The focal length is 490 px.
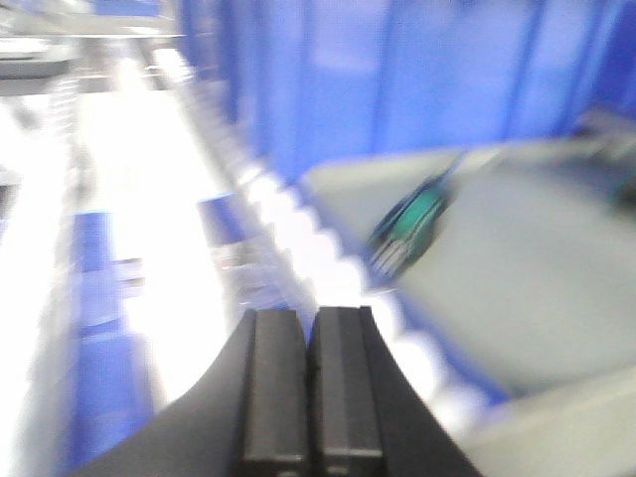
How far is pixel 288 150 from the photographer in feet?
1.257

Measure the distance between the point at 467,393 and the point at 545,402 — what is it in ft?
0.096

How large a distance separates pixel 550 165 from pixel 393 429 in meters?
0.420

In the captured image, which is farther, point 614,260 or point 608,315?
point 614,260

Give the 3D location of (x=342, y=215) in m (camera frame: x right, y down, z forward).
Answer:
(0.024, -0.001, 0.337)

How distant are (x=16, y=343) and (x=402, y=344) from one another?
7.12 inches

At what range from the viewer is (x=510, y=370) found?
21.6 centimetres

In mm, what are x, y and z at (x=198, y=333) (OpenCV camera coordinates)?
(-53, 57, 239)

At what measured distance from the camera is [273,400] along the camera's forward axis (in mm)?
79

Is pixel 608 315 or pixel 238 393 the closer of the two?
pixel 238 393

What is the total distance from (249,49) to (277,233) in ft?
0.483

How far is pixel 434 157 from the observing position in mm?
421

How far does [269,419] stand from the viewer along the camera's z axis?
7.5cm

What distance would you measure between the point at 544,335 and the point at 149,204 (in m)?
0.266

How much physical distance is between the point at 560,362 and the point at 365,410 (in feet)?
0.596

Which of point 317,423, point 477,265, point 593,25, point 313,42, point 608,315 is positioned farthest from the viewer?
point 593,25

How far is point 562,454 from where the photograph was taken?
18.9 cm

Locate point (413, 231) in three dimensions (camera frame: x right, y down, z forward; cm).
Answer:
(6.0, 0.8, 27.6)

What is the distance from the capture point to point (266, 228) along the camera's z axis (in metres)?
0.337

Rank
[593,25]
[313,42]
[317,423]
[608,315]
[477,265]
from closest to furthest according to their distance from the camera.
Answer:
1. [317,423]
2. [608,315]
3. [477,265]
4. [313,42]
5. [593,25]

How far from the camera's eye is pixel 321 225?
327 millimetres

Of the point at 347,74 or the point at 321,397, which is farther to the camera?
the point at 347,74

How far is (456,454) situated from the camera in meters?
0.068
